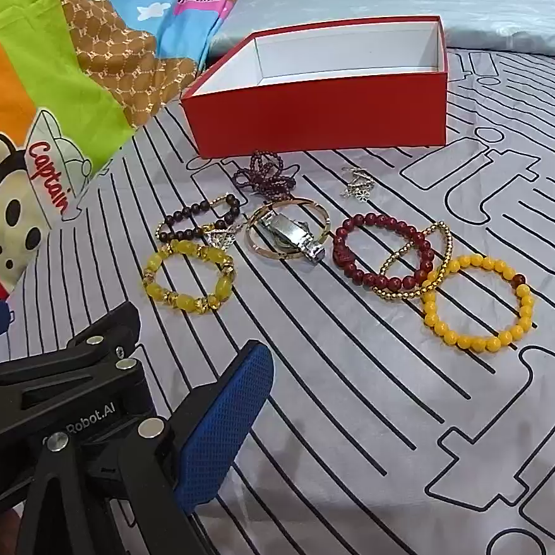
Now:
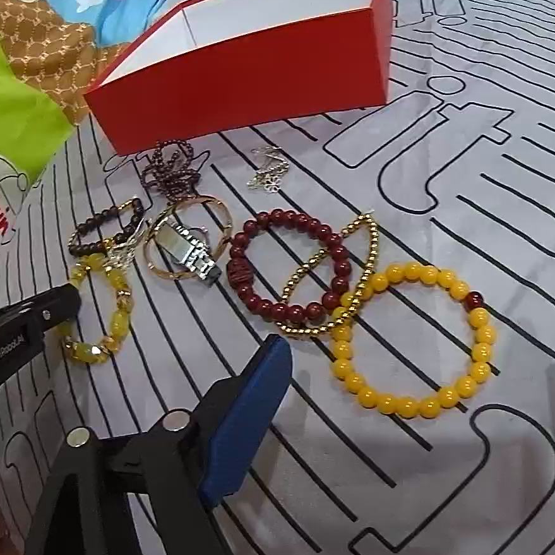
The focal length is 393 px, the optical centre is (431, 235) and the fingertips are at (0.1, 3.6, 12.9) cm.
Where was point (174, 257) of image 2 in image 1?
[287, 240]
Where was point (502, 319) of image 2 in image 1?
[537, 293]
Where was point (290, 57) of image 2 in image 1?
[378, 101]
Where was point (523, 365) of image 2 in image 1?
[552, 323]
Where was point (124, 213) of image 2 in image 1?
[218, 206]
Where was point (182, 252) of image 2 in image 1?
[295, 237]
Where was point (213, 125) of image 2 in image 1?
[299, 144]
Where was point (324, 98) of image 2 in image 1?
[397, 136]
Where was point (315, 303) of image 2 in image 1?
[410, 276]
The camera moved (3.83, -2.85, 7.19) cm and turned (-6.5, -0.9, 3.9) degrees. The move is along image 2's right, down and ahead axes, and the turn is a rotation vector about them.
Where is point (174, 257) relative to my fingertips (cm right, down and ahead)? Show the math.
In image 1: (287, 240)
Lens distortion: too large to triangulate
Estimated depth ~ 17.2 cm
Right of the camera ~ -13.4 cm
Down from the camera ~ 1.1 cm
Offset = (right, down, depth) - fingertips = (-13.4, 1.1, 17.2) - (0.1, 3.6, 12.9) = (-13.5, -2.5, 4.3) cm
Between the fingers? no
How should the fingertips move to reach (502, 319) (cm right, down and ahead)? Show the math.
In image 1: (537, 293)
Lens distortion: small
Corrected for the turn = (537, 293) rotated by (6.5, 0.9, -3.9) degrees = (545, 241)
Parallax in y = 241 - 319 = -78 px
Pixels from centre = 241 - 235 = 6 px
Depth = (focal length * move down - pixels from centre * move ahead) / parallax = (393 * (-2.85) - 6 * 7.19) / (-78) = (-1120.05 - 43.14) / (-78) = -1163.19 / (-78) = 14.9 cm
Right of the camera = (x - centre x) * depth / focal length = (502 - 431) * 14.9 / 393 = 2.7 cm
Down from the camera = (y - centre y) * depth / focal length = (319 - 235) * 14.9 / 393 = 3.2 cm
Offset = (right, down, depth) - fingertips = (2.7, 3.2, 14.9) - (0.1, 3.6, 12.9) = (2.6, -0.4, 2.0) cm
Between the fingers? no
